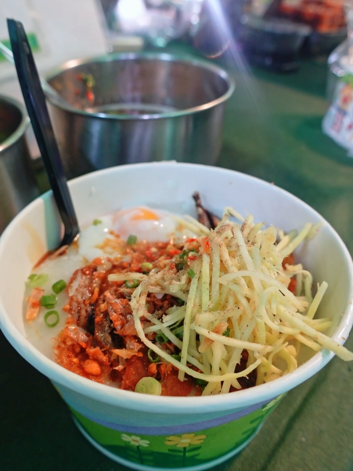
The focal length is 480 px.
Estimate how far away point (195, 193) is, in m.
0.263
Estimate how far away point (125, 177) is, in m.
0.261
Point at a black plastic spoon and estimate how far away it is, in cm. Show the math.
Location: (43, 128)
Edge pixels: (13, 20), (73, 239)
Span in the image = √((73 - 13)² + (239 - 20)²) = 227 px
Actual span ≈ 10.4 cm
Depth = focal length · actual span / span in the image = 480 · 10.4 / 227 = 22.0 cm
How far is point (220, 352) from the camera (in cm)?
19.1
